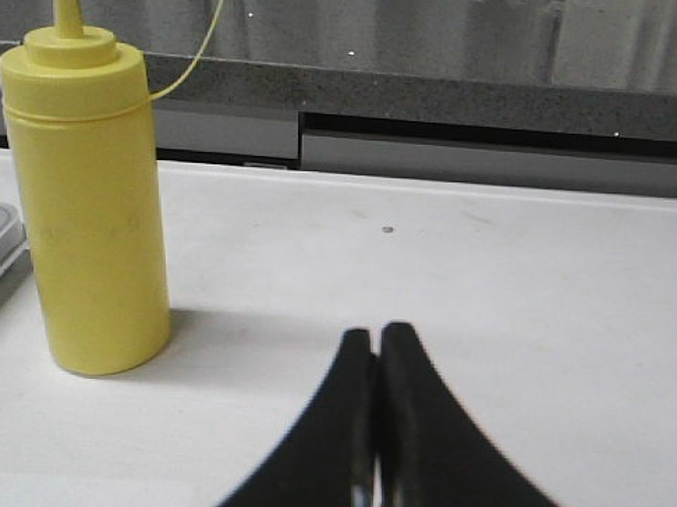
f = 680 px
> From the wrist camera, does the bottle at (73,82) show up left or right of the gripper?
left
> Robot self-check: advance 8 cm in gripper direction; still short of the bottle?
yes
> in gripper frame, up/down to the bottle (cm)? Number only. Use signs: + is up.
1.2
